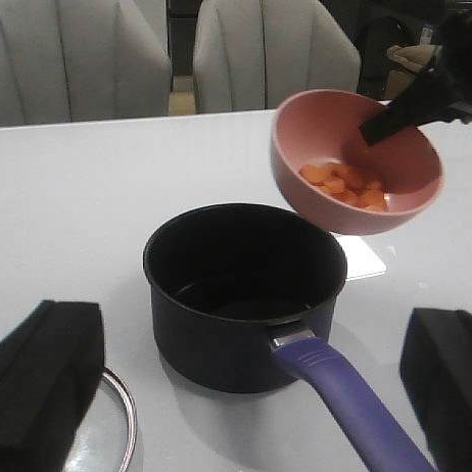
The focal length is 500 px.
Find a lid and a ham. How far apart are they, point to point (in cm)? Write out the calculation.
Lid: at (113, 429), depth ≈ 37.3 cm
Ham: at (345, 185), depth ≈ 40.4 cm
Offset across the image ≈ 25.5 cm
Depth offset = 40.4 − 37.3 = 3.1 cm
Distance = √(offset across the image² + depth offset²) = √(25.5² + 3.1²) = 25.7 cm
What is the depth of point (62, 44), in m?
1.249
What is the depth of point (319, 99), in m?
0.399
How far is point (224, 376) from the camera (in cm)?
38.8
